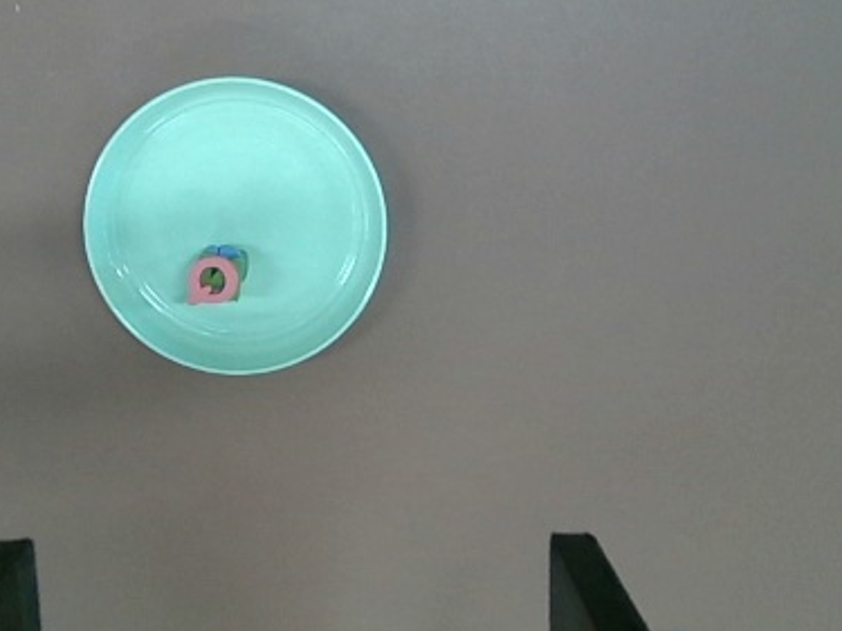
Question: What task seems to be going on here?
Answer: Picking or placing small items

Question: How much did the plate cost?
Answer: The photo doesn't show what the plate cost, so I can't tell.

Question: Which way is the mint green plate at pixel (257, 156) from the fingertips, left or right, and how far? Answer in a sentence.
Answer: I need to move sideways to line up with the mint green plate at pixel (257, 156), and the move is 48 mm left.

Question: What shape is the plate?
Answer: The plate is round.

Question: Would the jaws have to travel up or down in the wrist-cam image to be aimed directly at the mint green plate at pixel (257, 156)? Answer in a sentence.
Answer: As shown by the wrist cam, the gripper reaches the mint green plate at pixel (257, 156) in aim by moving up.

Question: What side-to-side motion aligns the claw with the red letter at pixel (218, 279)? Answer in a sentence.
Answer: The side-to-side move that centers the gripper on the red letter at pixel (218, 279) is 72 mm left.

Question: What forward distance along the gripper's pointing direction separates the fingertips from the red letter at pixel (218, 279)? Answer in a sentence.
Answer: Looking down the gripper's axis, the fingertips are behind the red letter at pixel (218, 279) by 409 mm.

